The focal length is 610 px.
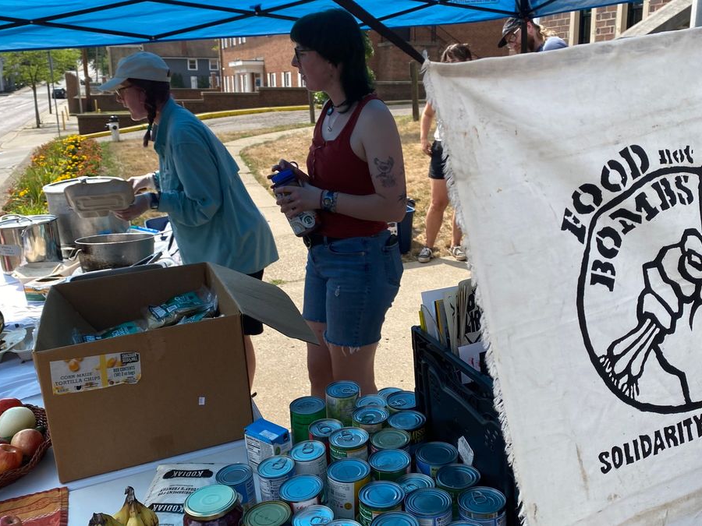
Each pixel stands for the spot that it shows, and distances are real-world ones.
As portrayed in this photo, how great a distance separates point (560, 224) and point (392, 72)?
101 feet

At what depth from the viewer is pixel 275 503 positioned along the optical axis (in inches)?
48.4

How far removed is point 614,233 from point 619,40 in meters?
0.37

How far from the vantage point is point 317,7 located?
4.21m

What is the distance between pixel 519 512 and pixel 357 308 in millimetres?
1327

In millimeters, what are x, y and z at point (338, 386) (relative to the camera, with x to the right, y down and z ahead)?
(-32, 340, 1667)

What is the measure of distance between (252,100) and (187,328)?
2722 centimetres

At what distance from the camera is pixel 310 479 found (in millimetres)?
1283

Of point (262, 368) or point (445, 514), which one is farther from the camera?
point (262, 368)

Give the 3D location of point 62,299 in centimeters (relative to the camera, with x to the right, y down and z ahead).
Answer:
(-95, 12, 204)

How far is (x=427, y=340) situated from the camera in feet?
4.94

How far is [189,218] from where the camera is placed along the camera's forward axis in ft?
9.24

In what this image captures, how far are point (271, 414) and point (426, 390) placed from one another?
86.8 inches

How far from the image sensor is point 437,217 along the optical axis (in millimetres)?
5963

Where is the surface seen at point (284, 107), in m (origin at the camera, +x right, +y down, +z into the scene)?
(-2.95, -6.94, 27.12)

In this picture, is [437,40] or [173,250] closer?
[173,250]

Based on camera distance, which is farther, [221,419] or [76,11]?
[76,11]

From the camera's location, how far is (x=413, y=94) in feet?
46.9

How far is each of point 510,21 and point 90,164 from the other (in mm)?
8185

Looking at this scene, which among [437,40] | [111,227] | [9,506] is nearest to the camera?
[9,506]

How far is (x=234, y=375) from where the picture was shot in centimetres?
169

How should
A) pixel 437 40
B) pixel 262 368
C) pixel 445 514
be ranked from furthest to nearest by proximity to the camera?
pixel 437 40, pixel 262 368, pixel 445 514

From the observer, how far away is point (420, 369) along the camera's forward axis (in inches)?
62.0
